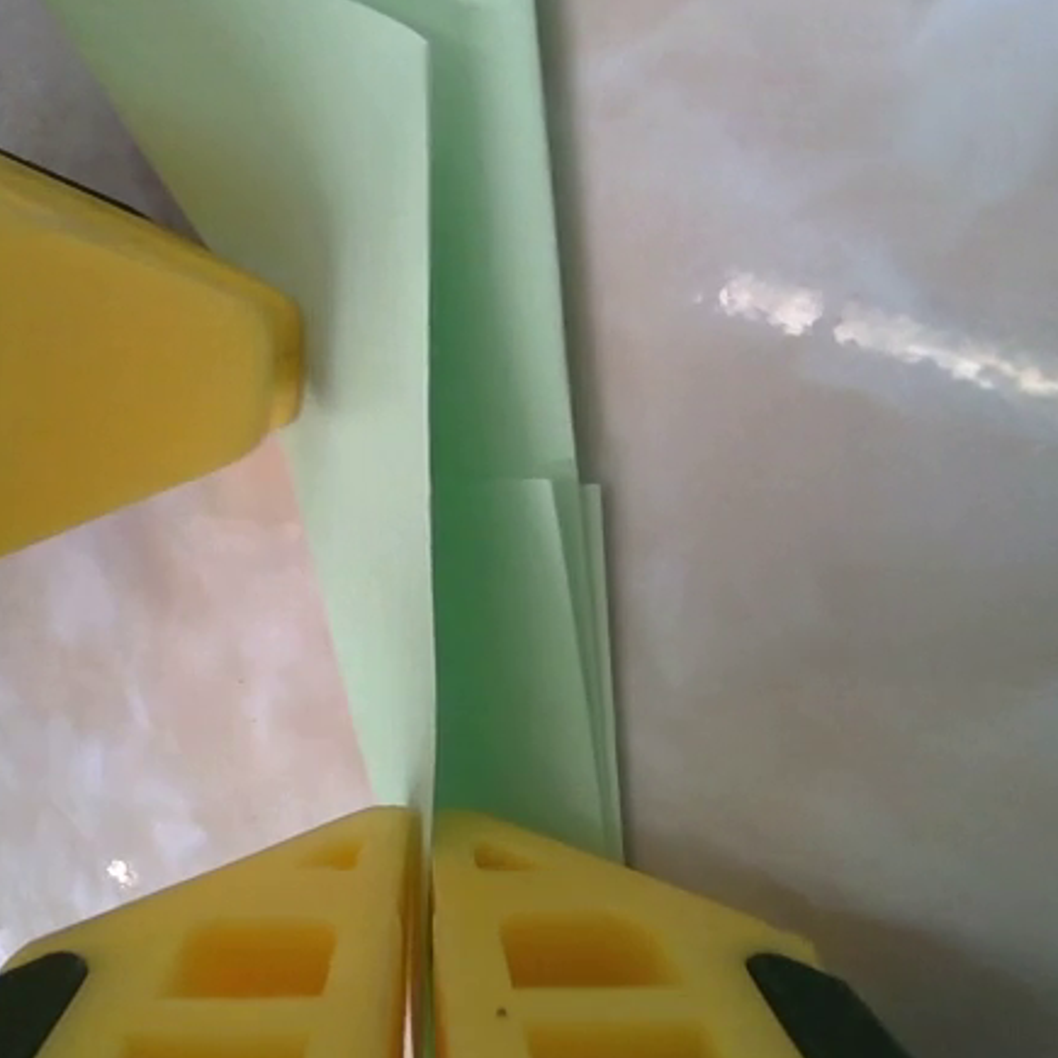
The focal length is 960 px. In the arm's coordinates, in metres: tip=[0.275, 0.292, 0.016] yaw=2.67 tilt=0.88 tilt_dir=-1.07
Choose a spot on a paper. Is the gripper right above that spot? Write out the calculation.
Paper: at (490, 385)
Spot straight below the gripper: (468, 835)
Gap right in the picture ≈ 0.006 m
Gap up in the picture ≈ 0.045 m
Picture right, in the arm's axes = (cos(yaw), sin(yaw)) = (cos(2.67), sin(2.67)) = (-0.891, 0.454)
Picture up, in the arm's axes = (-sin(yaw), cos(yaw)) = (-0.454, -0.891)
Move = gap right * picture right + gap up * picture up = 0.006 * (-0.891, 0.454) + 0.045 * (-0.454, -0.891) = (-0.026, -0.037) m
Goal = tip + move = (0.275, 0.292) + (-0.026, -0.037) = (0.249, 0.255) m
Distance to move = sqrt((-0.026)^2 + (-0.037)^2) = 0.045 m
Lined up (within 0.02 m)? 0.045 >= 0.02, so no
